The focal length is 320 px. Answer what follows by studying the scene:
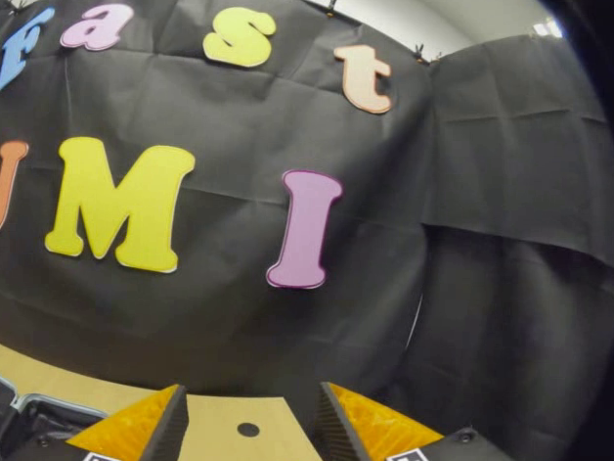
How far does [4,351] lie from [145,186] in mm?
710

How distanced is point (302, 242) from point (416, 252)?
409mm

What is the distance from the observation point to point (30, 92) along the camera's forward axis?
540mm

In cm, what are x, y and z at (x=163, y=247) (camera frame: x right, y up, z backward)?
(-32.3, -3.6, -68.1)

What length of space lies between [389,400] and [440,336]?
1.035 ft

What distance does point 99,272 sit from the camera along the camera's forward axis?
628 millimetres

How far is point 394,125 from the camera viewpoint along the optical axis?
35.22 inches

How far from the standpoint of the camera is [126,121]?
0.639m

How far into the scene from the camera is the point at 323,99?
0.812m

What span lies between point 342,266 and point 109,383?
74.2 cm

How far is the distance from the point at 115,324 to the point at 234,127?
2.024 ft

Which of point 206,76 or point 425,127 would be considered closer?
point 206,76

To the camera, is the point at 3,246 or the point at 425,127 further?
the point at 425,127

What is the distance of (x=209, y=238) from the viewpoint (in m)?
0.717

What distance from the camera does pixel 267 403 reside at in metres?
0.773

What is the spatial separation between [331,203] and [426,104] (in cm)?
57.3

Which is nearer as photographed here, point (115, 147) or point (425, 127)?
point (115, 147)

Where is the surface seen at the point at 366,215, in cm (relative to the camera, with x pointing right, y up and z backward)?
(16.8, 5.0, -89.5)

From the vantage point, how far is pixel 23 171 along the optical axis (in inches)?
21.83

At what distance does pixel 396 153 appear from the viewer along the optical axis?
3.016 feet

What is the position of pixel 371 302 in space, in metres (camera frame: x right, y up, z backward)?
(0.196, -0.233, -0.918)
